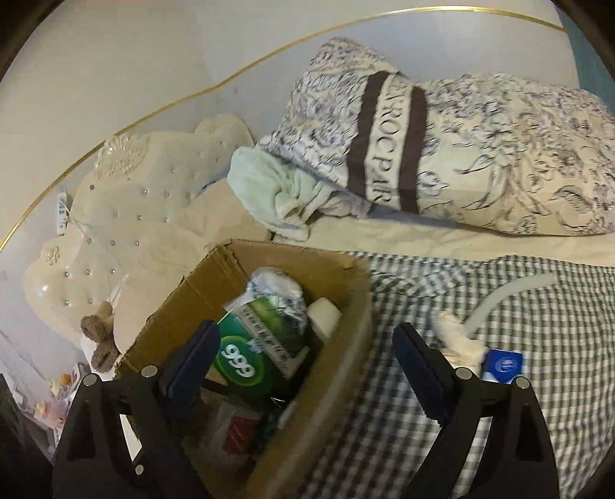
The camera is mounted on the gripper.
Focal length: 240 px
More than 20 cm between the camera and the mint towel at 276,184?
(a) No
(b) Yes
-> (b) Yes
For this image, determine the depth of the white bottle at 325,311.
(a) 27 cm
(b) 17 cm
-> (a) 27 cm
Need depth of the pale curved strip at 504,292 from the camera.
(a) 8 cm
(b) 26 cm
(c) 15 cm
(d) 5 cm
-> (b) 26 cm
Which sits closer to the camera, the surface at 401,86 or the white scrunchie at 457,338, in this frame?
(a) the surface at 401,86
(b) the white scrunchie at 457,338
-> (b) the white scrunchie at 457,338
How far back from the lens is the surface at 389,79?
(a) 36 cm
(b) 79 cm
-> (a) 36 cm
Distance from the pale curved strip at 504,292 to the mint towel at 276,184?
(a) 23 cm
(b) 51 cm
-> (b) 51 cm
